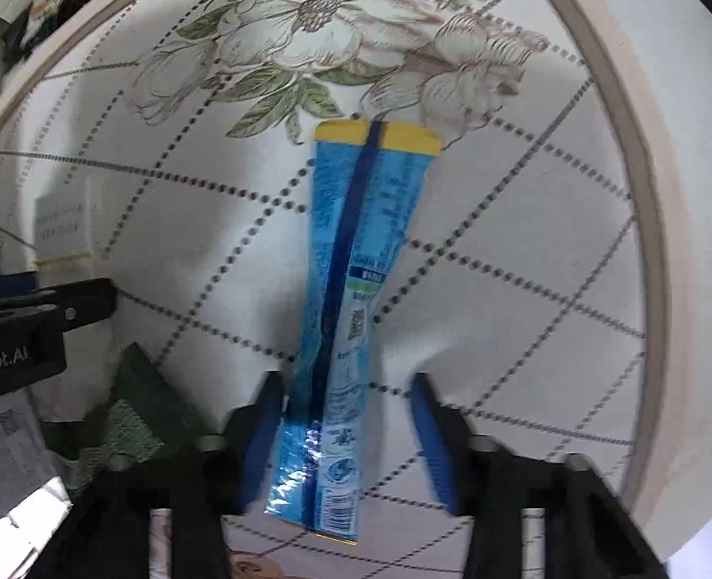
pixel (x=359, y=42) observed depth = 8.9 centimeters
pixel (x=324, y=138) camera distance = 9.2 centimeters
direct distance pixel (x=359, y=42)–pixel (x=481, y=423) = 14.2 centimeters
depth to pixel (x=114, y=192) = 10.1 centimeters
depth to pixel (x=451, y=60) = 8.8 centimeters
